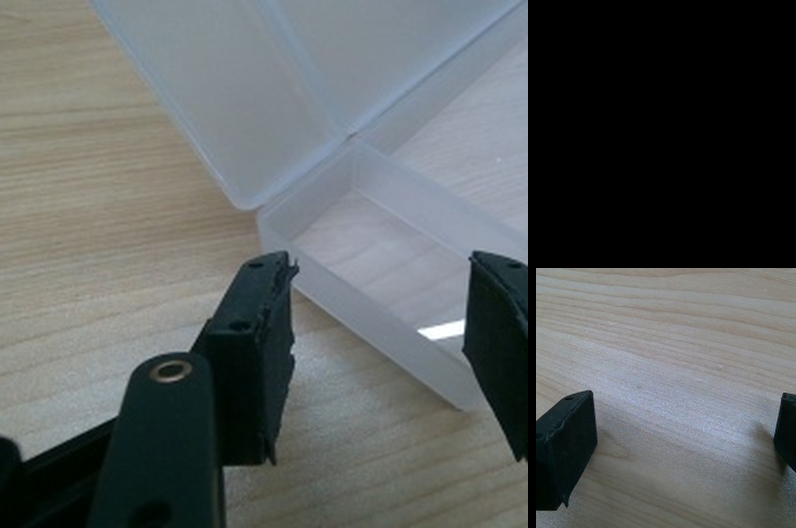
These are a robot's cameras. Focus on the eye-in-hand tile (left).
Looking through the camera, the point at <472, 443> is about 10.7 cm away.
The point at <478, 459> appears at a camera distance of 10.5 cm.
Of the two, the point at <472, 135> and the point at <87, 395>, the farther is the point at <472, 135>.
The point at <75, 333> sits 13.1 cm from the camera.
